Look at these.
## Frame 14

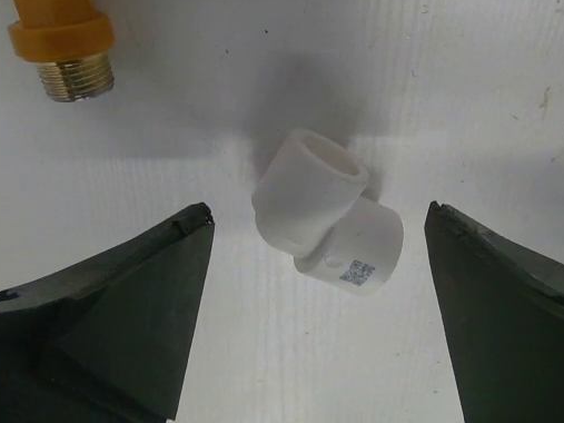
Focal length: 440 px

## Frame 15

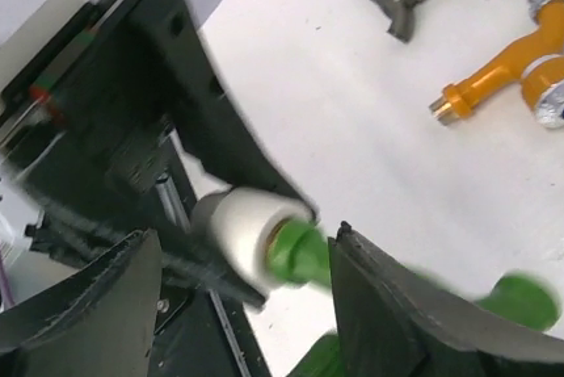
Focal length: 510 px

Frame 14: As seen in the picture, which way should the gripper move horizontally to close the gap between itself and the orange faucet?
left

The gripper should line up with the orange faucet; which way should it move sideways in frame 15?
right

